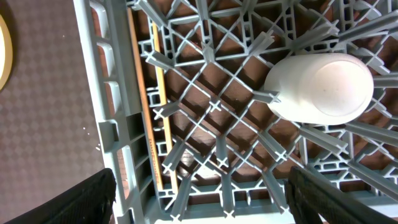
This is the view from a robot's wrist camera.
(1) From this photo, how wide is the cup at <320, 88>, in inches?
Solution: approximately 2.3 in
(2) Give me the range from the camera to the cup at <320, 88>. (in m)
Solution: approximately 0.158 m
